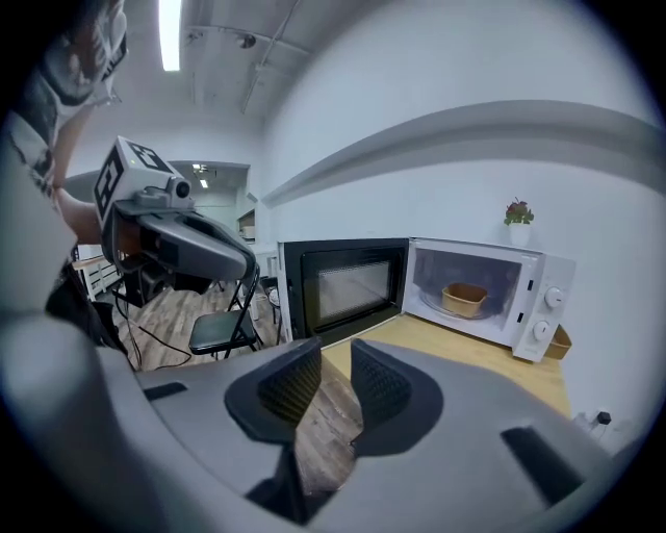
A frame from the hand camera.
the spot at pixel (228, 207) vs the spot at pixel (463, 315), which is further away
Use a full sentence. In terms of distance to the camera, between the spot at pixel (228, 207) and the spot at pixel (463, 315) the larger belongs to the spot at pixel (228, 207).
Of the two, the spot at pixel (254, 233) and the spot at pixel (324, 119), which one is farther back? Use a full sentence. In this photo, of the spot at pixel (254, 233) and the spot at pixel (324, 119), the more distant one is the spot at pixel (254, 233).
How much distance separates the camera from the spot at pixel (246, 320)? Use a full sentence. From the viewpoint of this photo, the spot at pixel (246, 320) is 92.2 cm away.
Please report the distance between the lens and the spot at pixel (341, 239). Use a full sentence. The distance from the camera to the spot at pixel (341, 239) is 30.5 cm.
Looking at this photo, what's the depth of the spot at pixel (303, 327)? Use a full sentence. The depth of the spot at pixel (303, 327) is 29.5 cm.
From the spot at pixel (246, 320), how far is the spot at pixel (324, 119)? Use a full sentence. The segment joining the spot at pixel (246, 320) and the spot at pixel (324, 119) has a length of 159.2 cm.
